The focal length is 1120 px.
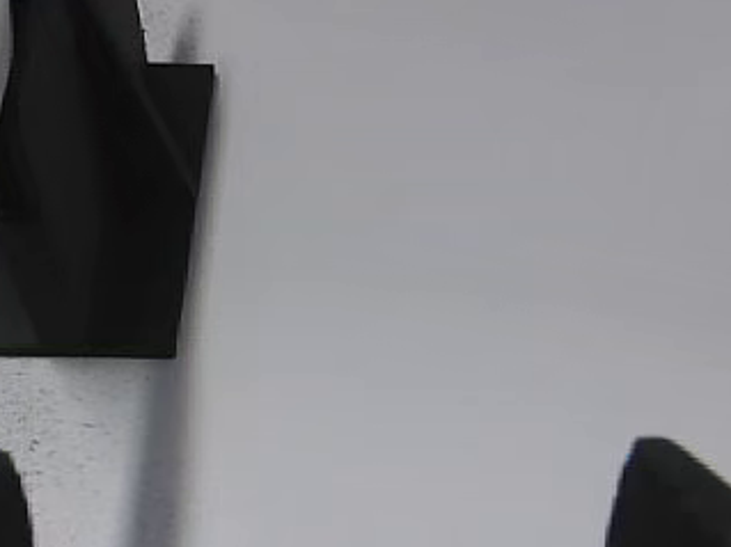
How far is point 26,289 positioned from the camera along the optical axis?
0.374m

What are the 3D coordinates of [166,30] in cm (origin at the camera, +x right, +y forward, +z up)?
(-9.1, 51.6, 11.1)

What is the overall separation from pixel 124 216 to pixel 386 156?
11.0 cm

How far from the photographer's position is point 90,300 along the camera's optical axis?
1.312ft

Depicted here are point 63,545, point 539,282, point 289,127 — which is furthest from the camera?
point 289,127

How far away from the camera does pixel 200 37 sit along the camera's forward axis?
514 millimetres

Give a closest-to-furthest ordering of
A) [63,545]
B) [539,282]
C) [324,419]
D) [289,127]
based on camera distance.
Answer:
[63,545] < [324,419] < [539,282] < [289,127]

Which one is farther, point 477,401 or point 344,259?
point 344,259

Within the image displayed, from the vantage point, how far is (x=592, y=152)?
47.0 cm

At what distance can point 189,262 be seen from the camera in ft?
1.424

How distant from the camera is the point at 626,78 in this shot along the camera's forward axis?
497 mm

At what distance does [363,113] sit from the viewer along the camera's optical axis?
1.589 feet

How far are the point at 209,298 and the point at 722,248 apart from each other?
198 mm

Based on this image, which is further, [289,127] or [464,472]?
[289,127]

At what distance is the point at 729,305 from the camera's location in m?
0.422

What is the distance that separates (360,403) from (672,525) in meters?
0.296

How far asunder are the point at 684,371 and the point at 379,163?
0.487 ft

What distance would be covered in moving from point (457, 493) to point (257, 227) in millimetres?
137

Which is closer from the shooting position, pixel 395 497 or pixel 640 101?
pixel 395 497

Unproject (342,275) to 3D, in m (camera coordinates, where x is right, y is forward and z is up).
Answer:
(-0.009, 0.429, -0.001)

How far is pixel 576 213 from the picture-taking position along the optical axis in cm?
44.9

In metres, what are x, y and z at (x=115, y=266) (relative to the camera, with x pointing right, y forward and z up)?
(-0.095, 0.427, 0.003)

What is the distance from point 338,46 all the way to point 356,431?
19.9 centimetres
